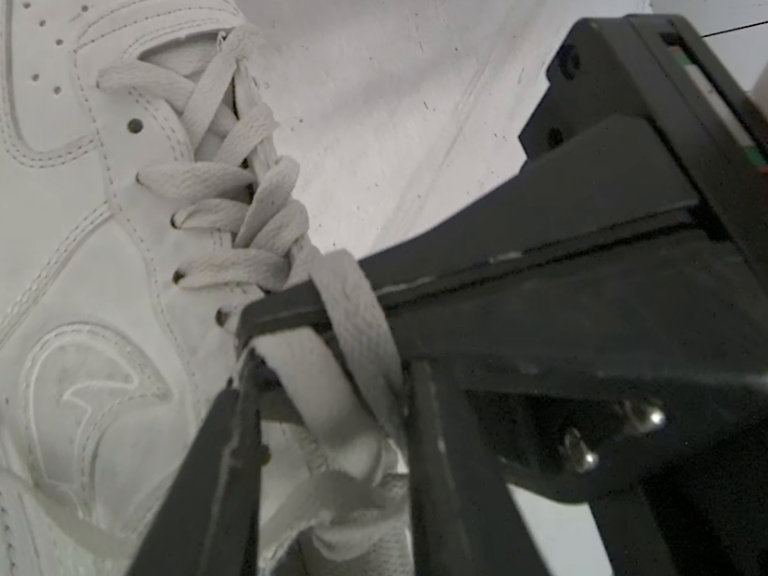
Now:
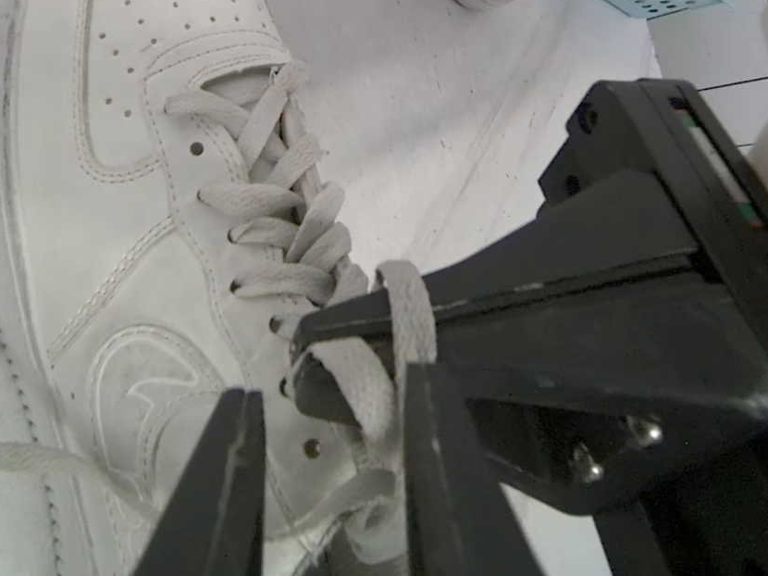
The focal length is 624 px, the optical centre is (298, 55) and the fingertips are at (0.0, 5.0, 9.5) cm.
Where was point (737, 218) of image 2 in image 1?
[744, 163]
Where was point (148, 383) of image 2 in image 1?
[84, 387]
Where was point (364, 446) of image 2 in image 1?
[319, 448]
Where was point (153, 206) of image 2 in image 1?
[87, 190]
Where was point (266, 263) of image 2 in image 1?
[212, 249]
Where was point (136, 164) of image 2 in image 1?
[68, 145]
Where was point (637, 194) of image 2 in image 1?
[628, 144]
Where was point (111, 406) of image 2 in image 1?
[45, 413]
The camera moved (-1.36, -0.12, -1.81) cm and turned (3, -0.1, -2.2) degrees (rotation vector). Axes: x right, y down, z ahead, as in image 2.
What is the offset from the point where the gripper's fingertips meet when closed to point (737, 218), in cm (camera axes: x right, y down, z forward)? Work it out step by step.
Match in image 1: (744, 163)
Lens distortion: small, but non-square pixels can throw off triangulation
Depth ≈ 12.6 cm
Right of the camera ≈ 8.9 cm
Down from the camera ≈ 3.1 cm
Offset = (right, down, depth) − fingertips = (8.9, 3.1, 12.6) − (0.0, 5.0, 9.5) = (8.9, -1.9, 3.1) cm
Would closing now pinch that exact spot? no
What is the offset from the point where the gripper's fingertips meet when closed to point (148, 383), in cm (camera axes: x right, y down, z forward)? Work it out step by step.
Match in image 1: (84, 387)
Lens distortion: small
Without the rotation = (84, 387) rotated by (-3, 0.1, 2.2) degrees = (65, 421)
Disparity in x = 65 − 148 = -83 px
Pixels from centre = 65 − 298 = -233 px
Depth = (focal length × move right − pixels from centre × move ahead) ÷ disparity = (624 × (-1.36) − (-233) × (-1.81)) ÷ (-83) = (-848.64 − 421.73) ÷ (-83) = -1270.37 ÷ (-83) = 15.3 cm
Right of the camera ≈ -3.7 cm
Down from the camera ≈ 7.6 cm
Offset = (right, down, depth) − fingertips = (-3.7, 7.6, 15.3) − (0.0, 5.0, 9.5) = (-3.7, 2.6, 5.8) cm
Would closing now pinch that exact spot? no
